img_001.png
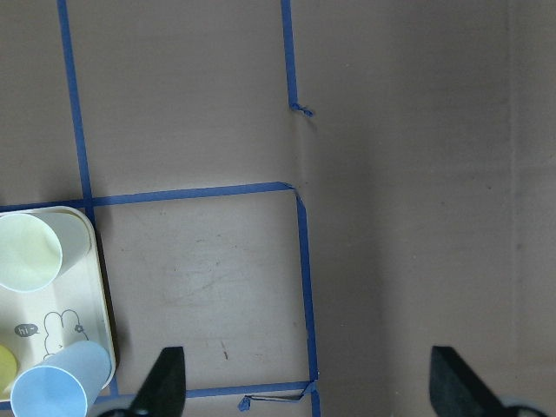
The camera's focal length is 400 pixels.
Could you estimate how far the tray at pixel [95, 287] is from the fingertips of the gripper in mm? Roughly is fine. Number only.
383
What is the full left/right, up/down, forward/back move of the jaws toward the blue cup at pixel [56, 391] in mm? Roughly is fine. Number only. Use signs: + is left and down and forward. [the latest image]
(+265, +177, +269)
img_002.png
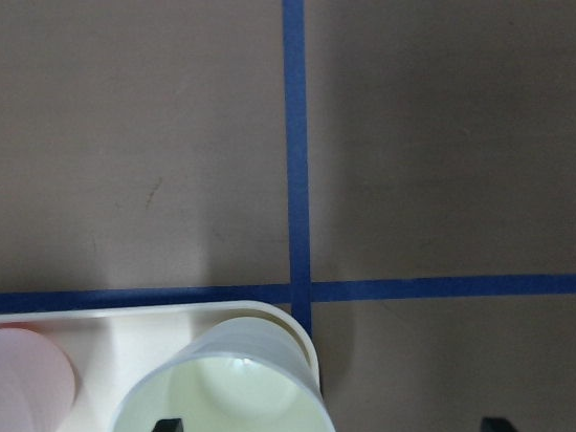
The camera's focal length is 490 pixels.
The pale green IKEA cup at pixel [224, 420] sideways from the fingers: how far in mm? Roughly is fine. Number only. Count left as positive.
+50
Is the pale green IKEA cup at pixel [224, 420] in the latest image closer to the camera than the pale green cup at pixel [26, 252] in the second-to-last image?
yes
